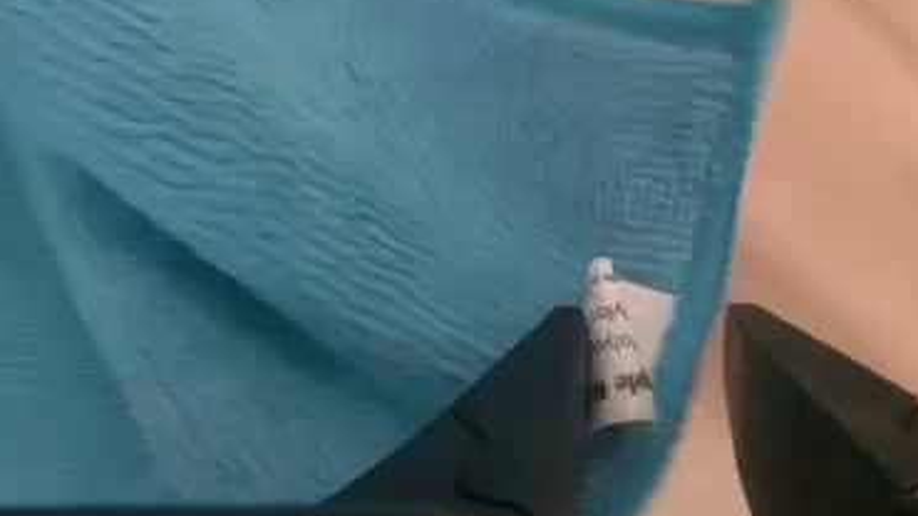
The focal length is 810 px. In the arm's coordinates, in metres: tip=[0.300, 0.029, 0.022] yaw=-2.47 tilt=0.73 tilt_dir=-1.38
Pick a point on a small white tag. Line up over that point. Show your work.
Small white tag: pixel (623, 348)
Where the gripper would land: (649, 331)
Offset right in the picture ≈ -0.004 m
Offset up in the picture ≈ -0.002 m
Picture right, in the arm's axes = (cos(yaw), sin(yaw)) = (cos(-2.47), sin(-2.47)) = (-0.783, -0.622)
Picture up, in the arm's axes = (-sin(yaw), cos(yaw)) = (0.622, -0.783)
Move = offset right × picture right + offset up × picture up = -0.004 × (-0.783, -0.622) + (-0.002) × (0.622, -0.783) = (0.002, 0.004) m
Goal = tip + move = (0.300, 0.029) + (0.002, 0.004) = (0.302, 0.033) m
Distance to move = √(0.002² + 0.004²) = 0.004 m
Lined up before moving (within 0.02 m)? 0.004 < 0.02, so yes
